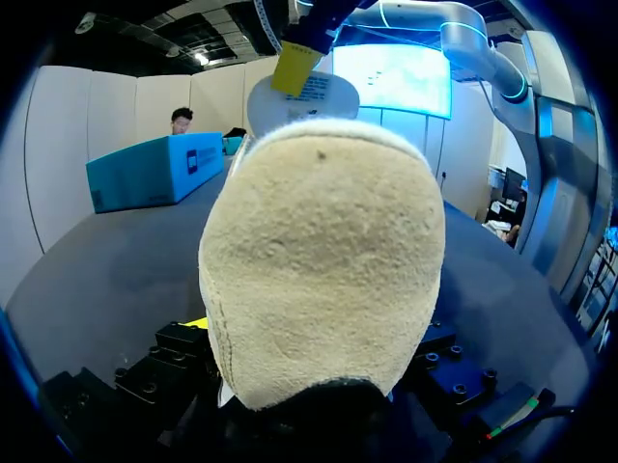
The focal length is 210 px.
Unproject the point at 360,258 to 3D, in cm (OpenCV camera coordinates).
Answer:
(1.2, 0.5, 4.6)

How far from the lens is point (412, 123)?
173.9 cm

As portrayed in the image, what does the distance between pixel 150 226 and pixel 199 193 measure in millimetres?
171

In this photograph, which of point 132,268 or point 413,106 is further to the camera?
point 413,106

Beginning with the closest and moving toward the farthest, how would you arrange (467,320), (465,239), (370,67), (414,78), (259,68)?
(467,320) < (465,239) < (414,78) < (370,67) < (259,68)

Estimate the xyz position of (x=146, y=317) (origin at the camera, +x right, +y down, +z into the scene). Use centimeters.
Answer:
(-13.2, 6.7, 11.9)

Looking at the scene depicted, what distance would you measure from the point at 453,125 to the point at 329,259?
2761 mm

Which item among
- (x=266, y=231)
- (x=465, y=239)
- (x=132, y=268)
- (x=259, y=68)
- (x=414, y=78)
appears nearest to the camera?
(x=266, y=231)

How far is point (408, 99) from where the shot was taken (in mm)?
1211

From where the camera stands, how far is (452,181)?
6.632 feet

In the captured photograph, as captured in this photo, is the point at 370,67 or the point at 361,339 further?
the point at 370,67

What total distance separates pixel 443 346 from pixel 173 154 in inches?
17.88

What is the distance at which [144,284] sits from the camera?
0.152 meters

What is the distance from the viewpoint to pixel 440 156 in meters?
1.924

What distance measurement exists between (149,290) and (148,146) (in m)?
0.305

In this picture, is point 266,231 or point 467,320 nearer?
point 266,231

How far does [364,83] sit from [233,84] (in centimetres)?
159.6

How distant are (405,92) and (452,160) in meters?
1.244

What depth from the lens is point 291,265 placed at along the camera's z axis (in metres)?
0.046

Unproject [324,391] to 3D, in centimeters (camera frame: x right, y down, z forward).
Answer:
(0.5, 4.1, 4.3)

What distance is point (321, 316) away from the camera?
0.046m

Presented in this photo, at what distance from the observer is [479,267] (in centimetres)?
19.4

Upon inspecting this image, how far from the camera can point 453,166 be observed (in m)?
1.937
